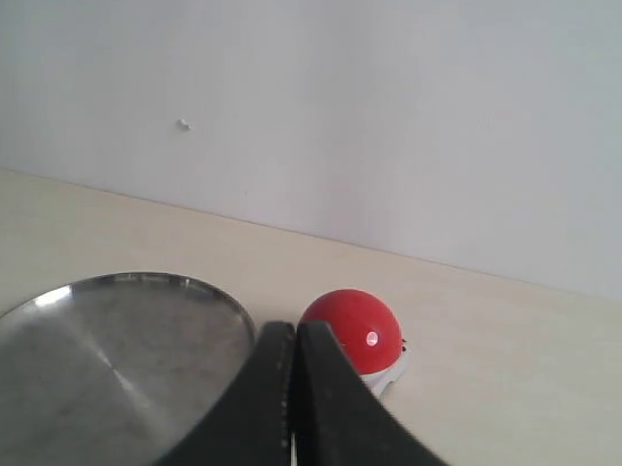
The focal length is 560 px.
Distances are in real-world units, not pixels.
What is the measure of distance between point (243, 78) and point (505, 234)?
1.139 ft

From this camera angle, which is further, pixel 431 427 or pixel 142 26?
pixel 142 26

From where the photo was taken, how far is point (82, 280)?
593 millimetres

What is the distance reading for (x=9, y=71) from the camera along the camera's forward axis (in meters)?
0.774

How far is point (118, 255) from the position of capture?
678 mm

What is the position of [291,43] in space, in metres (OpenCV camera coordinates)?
(-0.021, -0.208, 0.606)

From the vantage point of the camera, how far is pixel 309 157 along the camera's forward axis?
2.207 feet

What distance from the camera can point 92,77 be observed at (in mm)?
728

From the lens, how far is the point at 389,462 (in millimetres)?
70

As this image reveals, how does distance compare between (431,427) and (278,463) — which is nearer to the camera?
(278,463)

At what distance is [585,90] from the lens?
0.531 metres

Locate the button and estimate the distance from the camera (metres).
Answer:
(354,329), 0.470 metres

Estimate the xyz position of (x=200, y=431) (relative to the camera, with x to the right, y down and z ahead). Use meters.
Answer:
(-0.015, 0.027, 0.077)

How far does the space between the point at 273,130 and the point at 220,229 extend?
157 mm

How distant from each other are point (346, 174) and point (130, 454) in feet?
1.250

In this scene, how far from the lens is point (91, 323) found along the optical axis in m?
0.547

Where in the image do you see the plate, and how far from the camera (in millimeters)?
[91,377], 489 millimeters

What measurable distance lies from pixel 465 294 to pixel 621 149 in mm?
212

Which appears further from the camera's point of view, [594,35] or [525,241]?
[525,241]
